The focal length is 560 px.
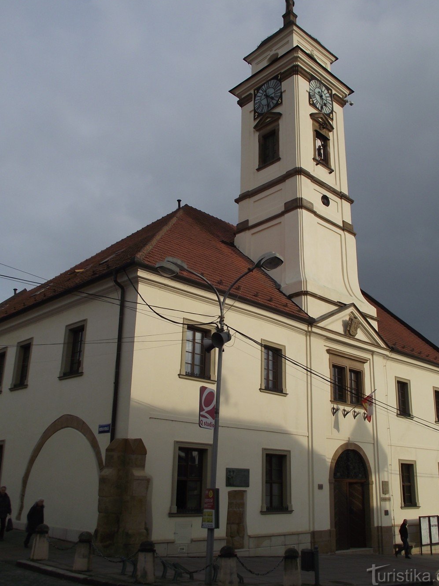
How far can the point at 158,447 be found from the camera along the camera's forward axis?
49.9 feet

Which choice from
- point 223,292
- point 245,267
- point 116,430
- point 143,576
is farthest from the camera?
point 245,267

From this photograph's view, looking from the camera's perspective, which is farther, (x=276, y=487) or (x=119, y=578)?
(x=276, y=487)

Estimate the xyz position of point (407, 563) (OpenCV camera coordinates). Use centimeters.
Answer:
(651, 939, 1910)

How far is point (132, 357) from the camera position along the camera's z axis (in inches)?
602

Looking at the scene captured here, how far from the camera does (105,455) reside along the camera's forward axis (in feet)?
47.4

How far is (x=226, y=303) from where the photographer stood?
717 inches

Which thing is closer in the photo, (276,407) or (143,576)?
(143,576)

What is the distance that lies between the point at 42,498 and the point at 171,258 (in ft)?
31.6

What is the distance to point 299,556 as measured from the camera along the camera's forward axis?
12.7 metres

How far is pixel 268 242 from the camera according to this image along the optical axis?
2439cm

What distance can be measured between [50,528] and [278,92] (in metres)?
20.8

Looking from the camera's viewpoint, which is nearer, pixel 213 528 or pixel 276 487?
pixel 213 528

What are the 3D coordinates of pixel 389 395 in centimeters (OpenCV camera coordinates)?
(752, 456, 2456)

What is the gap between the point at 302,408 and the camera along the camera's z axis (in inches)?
790

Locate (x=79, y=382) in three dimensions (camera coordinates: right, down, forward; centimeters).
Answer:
(-428, 273, 1722)

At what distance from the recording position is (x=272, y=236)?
958 inches

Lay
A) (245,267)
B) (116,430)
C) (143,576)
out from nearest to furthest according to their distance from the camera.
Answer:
1. (143,576)
2. (116,430)
3. (245,267)

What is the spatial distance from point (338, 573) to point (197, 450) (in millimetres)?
5135

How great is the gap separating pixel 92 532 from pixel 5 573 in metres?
3.50

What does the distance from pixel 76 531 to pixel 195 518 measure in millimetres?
3310

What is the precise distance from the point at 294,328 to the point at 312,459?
476cm

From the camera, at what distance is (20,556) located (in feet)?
44.2
